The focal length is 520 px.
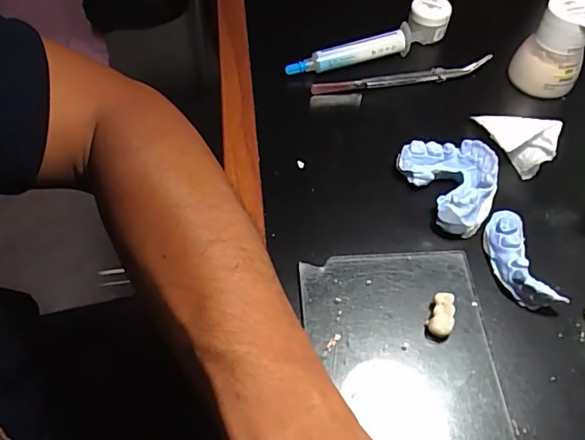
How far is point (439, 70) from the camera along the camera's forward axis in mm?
402

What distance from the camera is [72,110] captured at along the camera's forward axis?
0.962 ft

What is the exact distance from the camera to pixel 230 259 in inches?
9.69

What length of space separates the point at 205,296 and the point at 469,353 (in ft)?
0.485

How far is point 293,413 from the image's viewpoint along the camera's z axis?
20.5 centimetres

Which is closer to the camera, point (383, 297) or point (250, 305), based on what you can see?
point (250, 305)

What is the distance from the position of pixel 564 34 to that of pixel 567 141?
0.154 meters

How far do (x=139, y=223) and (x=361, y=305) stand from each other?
130 mm

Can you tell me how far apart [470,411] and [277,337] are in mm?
114

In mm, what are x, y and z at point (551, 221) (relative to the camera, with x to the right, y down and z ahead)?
(169, 1, 336)

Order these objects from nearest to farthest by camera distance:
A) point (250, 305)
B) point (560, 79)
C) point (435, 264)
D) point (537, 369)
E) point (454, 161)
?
1. point (250, 305)
2. point (537, 369)
3. point (435, 264)
4. point (454, 161)
5. point (560, 79)

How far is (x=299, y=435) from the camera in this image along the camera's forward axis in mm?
198

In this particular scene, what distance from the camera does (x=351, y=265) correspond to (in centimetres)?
30.8

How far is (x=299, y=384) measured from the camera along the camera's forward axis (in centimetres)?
21.5

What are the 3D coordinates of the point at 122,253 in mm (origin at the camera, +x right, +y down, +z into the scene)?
(-91, 18, 274)

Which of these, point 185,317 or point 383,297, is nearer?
point 185,317

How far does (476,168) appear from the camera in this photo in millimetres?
334

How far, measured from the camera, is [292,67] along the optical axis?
1.305ft

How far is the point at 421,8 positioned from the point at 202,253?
0.970ft

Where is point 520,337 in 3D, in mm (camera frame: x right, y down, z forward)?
(128, 66, 288)

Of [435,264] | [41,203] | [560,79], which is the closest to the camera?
[435,264]

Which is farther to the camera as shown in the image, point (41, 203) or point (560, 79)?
point (41, 203)

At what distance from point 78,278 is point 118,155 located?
42.51 inches
